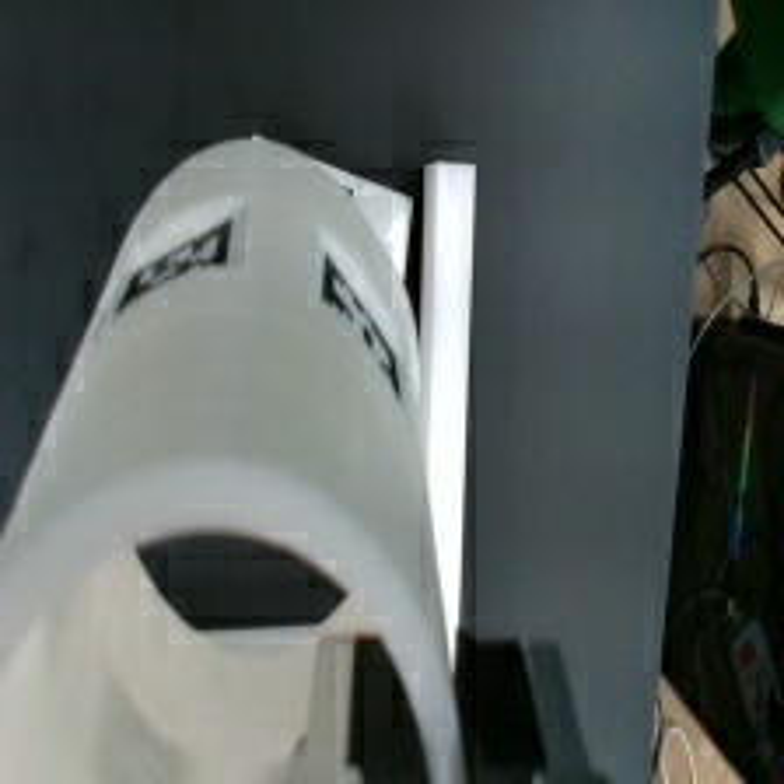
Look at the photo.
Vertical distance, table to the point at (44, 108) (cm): 0.0
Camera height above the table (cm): 30.8
